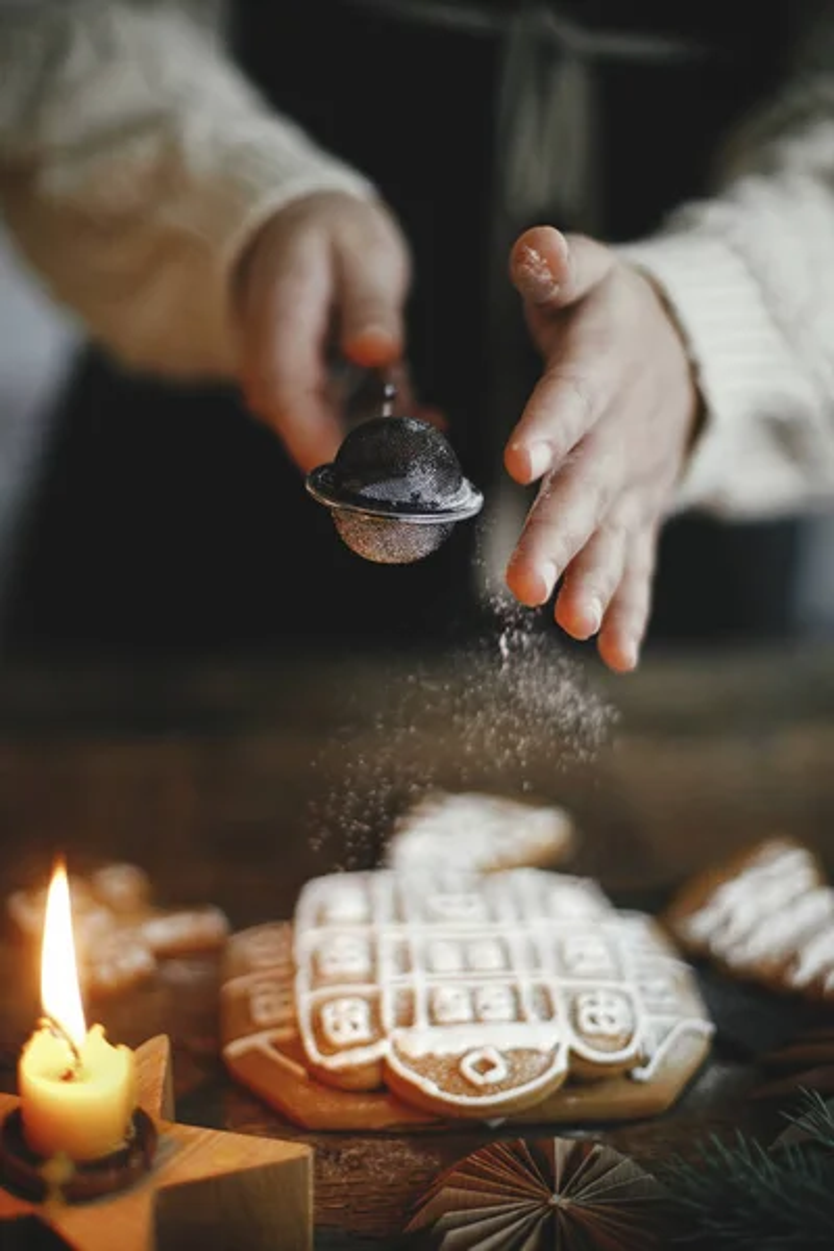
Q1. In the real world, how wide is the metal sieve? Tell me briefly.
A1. The metal sieve has a width of 0.049 m.

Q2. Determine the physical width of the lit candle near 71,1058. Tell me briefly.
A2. The true width of the lit candle near 71,1058 is 0.036 m.

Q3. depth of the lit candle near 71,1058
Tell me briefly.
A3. Looking through the camera, the lit candle near 71,1058 is about 0.663 m away.

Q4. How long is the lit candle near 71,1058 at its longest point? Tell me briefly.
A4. The longest visible dimension of the lit candle near 71,1058 is 0.096 m.

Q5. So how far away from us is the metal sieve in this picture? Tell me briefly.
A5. From the viewpoint of this photo, the metal sieve is 0.665 m away.

